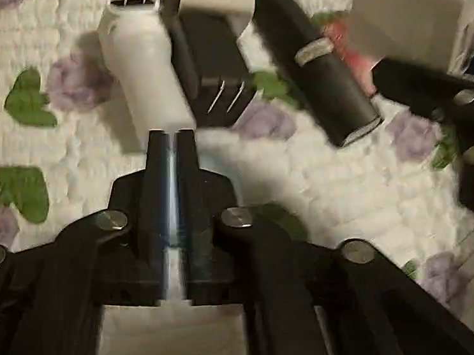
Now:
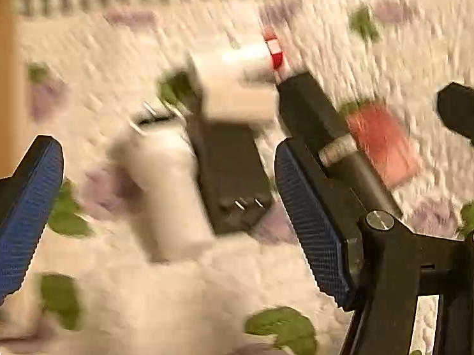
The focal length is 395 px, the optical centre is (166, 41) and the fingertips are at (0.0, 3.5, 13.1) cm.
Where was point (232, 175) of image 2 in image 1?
[213, 61]
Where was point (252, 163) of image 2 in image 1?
[232, 54]
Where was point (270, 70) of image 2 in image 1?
out of view
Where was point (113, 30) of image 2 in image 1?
out of view
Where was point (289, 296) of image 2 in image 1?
[273, 193]
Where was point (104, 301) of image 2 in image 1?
[72, 192]
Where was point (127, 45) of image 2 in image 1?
out of view
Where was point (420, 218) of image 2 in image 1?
[399, 127]
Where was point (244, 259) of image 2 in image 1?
[224, 154]
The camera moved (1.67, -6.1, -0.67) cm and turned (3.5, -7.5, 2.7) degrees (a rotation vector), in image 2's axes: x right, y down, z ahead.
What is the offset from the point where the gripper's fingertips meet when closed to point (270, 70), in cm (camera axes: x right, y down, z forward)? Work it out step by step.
Match in image 1: out of view, so can't triangulate
Depth by eye ≈ 30.7 cm
Right of the camera ≈ 8.3 cm
Down from the camera ≈ 2.3 cm
Offset = (right, down, depth) - fingertips = (8.3, 2.3, 30.7) - (0.0, 3.5, 13.1) = (8.3, -1.2, 17.6) cm
Would the fingertips close on that exact spot? no
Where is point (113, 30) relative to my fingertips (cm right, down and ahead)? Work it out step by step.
Match in image 1: out of view, so can't triangulate
Depth by eye ≈ 33.6 cm
Right of the camera = (x - centre x) × depth / focal length = (113 - 166) × 33.6 / 395 = -4.5 cm
Down from the camera = (y - centre y) × depth / focal length = (30 - 41) × 33.6 / 395 = -0.9 cm
Offset = (right, down, depth) - fingertips = (-4.5, -0.9, 33.6) - (0.0, 3.5, 13.1) = (-4.5, -4.4, 20.5) cm
Would the fingertips close on that exact spot? no
